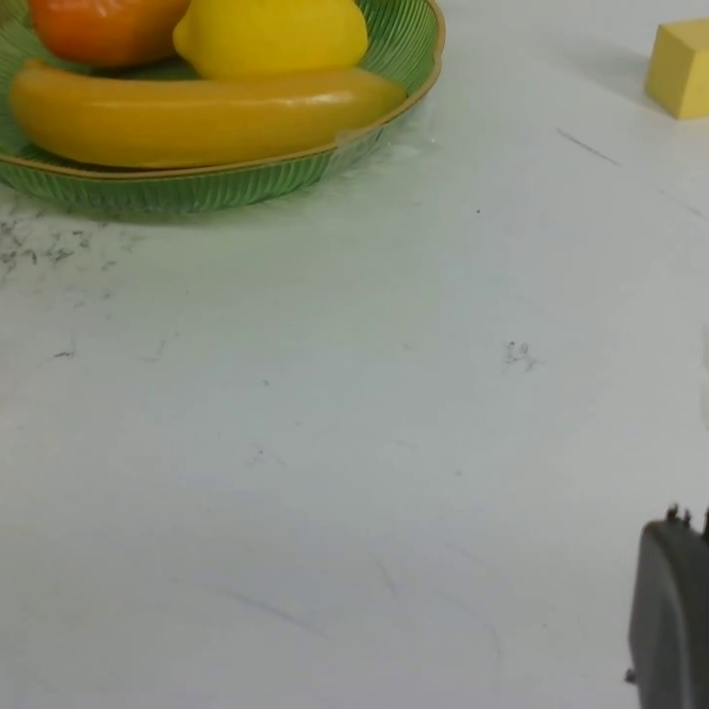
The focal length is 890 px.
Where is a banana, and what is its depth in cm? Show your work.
Location: (106, 121)
Edges: (10, 112), (375, 122)
Apparent size = sqrt((375 - 10)^2 + (122 - 112)^2) = 365 px
Real size ≈ 15.9 cm
Depth = focal length * real size / apparent size = 890 * 15.9 / 365 = 38.8 cm
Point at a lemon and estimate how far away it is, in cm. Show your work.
Location: (242, 37)
Edges: (173, 39), (367, 39)
Apparent size = 367 - 173 = 194 px
Real size ≈ 8.6 cm
Depth = focal length * real size / apparent size = 890 * 8.6 / 194 = 39.5 cm
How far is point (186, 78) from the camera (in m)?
0.459
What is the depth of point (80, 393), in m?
0.302
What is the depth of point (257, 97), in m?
0.370
